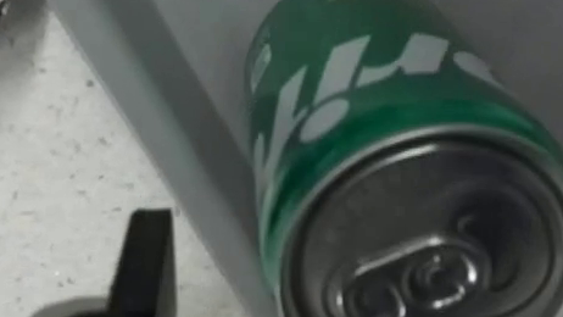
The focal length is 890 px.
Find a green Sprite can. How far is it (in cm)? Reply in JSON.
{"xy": [430, 242], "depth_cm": 14.4}
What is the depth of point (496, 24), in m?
0.24
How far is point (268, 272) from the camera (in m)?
0.15
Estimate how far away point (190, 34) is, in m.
0.24
